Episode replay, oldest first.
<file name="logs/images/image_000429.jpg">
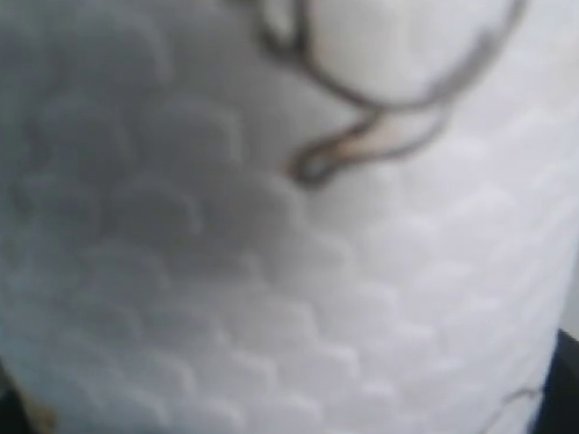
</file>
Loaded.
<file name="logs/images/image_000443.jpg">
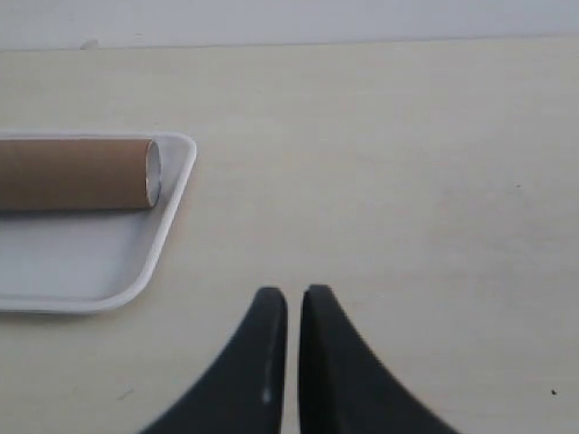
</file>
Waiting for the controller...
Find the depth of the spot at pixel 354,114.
Approximately 53.9 cm.
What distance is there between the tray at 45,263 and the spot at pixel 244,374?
Approximately 34.3 cm.
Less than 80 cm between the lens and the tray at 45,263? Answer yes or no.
Yes.
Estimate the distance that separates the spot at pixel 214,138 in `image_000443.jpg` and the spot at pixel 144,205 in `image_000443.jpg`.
Approximately 11.7 cm.
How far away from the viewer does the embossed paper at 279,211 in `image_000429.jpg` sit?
Approximately 5.0 cm.
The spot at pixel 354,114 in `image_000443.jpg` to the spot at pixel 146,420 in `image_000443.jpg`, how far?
Approximately 33.9 cm.
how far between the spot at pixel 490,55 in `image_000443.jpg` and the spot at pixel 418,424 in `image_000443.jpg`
Approximately 63.5 cm.
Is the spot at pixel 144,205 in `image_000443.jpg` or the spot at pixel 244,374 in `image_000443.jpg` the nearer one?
The spot at pixel 244,374 in `image_000443.jpg`.
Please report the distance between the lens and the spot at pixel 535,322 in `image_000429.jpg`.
Approximately 6.6 cm.
